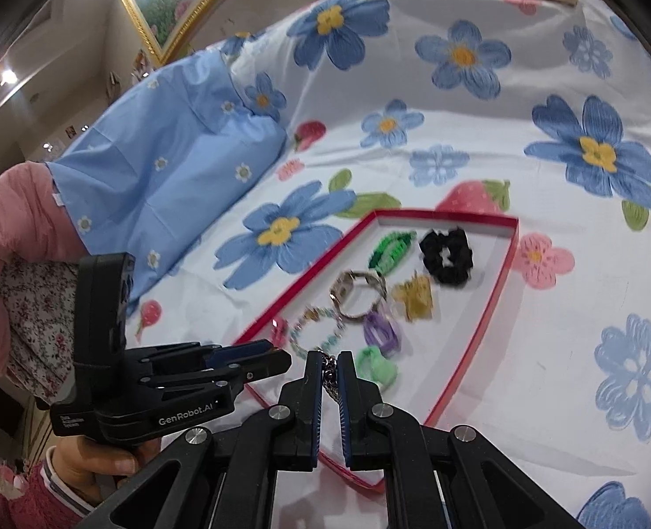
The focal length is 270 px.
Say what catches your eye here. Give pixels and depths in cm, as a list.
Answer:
- plain blue pillow (162,162): 69.1 cm

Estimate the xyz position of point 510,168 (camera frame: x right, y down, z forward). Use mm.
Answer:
(274, -152, 320)

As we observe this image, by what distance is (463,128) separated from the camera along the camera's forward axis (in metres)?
0.41

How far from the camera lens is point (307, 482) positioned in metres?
0.14

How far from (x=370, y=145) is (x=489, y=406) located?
51.8 cm

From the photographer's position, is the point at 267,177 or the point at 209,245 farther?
the point at 267,177

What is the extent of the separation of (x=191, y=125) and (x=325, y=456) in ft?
3.06

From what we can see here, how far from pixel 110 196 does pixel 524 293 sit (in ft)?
2.92

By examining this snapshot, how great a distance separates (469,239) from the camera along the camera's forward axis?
0.921ft

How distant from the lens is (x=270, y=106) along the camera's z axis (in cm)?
69.9

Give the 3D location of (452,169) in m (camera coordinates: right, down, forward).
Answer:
(0.210, -0.162, 0.398)

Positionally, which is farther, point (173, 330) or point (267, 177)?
point (267, 177)

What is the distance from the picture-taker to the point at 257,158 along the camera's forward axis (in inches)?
26.85

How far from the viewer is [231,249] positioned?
51.4cm

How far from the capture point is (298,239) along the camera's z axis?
1.439ft

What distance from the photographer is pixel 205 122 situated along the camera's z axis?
73.3cm

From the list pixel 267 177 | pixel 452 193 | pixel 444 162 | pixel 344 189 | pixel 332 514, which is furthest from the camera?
pixel 267 177

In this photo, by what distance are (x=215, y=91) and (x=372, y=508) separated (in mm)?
1019
